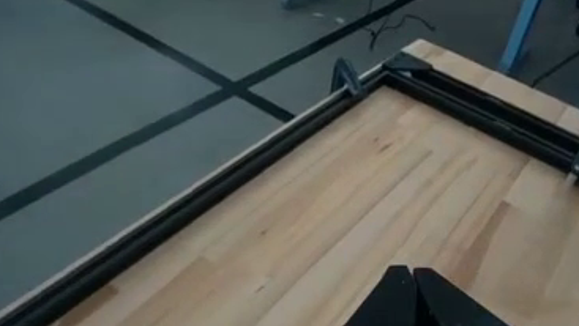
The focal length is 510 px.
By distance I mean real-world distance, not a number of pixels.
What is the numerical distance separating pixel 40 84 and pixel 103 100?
0.874ft

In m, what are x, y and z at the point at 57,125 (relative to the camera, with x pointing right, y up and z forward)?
(-0.845, 0.133, 2.067)

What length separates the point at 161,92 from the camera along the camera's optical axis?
90.09 inches

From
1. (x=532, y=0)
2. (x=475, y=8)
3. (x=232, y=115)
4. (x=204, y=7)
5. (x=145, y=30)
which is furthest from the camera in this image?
(x=475, y=8)

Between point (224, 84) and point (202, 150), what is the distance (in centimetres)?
47.0

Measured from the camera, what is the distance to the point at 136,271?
1.666 feet

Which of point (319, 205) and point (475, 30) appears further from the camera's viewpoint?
point (475, 30)

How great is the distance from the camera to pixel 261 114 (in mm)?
2223

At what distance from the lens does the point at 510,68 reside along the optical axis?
8.359 ft

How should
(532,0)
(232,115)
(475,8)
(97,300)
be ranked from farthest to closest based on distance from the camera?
(475,8) > (532,0) > (232,115) > (97,300)

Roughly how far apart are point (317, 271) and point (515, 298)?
20.9 cm

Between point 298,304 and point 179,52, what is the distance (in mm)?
2224

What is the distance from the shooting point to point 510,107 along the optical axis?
74.7 cm

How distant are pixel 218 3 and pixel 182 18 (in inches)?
10.65

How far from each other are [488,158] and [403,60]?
23.4cm

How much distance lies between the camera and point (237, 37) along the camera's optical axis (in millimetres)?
2718

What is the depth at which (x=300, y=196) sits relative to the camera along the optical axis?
0.599m

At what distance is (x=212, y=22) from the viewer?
2809 mm

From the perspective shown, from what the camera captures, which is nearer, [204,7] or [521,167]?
[521,167]

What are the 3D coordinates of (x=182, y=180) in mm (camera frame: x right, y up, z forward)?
(-368, -65, 1879)

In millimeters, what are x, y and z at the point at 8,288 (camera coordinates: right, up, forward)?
(-758, -350, 1501)

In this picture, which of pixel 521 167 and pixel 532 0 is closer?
pixel 521 167

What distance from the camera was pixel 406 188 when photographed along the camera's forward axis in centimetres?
62.0
